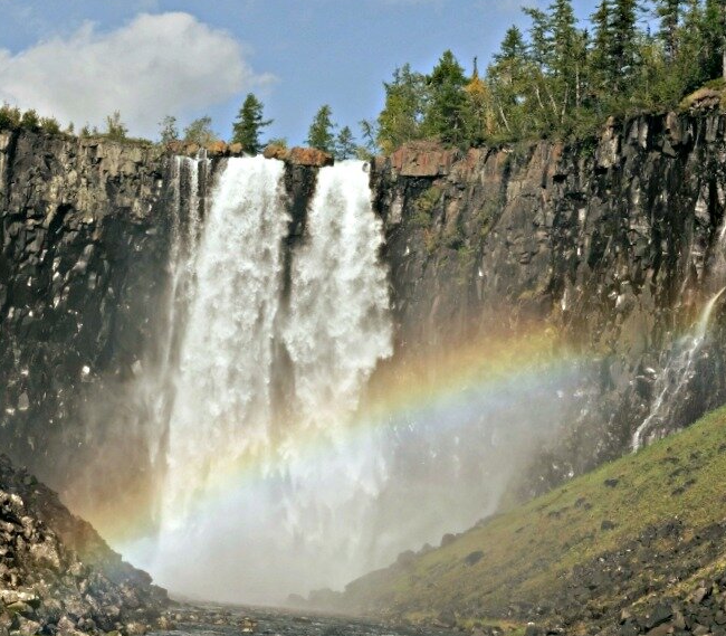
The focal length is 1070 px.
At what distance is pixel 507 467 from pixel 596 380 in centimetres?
933

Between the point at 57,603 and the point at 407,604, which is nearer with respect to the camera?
the point at 57,603

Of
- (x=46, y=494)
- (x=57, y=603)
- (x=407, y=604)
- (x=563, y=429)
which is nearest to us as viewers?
(x=57, y=603)

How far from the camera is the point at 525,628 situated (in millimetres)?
49110

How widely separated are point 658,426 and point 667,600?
3187 cm

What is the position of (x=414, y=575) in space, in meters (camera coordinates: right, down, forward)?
(3.33, 16.59, 69.69)

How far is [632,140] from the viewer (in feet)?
255

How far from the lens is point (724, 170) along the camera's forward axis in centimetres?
7393

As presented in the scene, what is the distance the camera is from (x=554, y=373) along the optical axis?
8047 centimetres

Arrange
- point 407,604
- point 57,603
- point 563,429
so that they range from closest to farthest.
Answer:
point 57,603, point 407,604, point 563,429

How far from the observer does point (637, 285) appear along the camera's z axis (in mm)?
77210

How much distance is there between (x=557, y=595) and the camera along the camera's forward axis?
54.4 metres

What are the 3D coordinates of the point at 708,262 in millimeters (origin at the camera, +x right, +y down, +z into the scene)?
(23312, -3773, 74127)

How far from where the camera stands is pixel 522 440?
8065 cm

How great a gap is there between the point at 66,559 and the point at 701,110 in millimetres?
53023

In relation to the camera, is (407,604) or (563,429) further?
(563,429)

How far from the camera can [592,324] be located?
79.5m

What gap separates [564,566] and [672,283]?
1018 inches

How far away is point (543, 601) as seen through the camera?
179 feet

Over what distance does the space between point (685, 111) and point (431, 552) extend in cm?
3503

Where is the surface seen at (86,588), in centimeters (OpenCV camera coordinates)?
(-1151, 1126, 4415)

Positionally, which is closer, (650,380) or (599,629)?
(599,629)

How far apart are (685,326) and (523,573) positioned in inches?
934
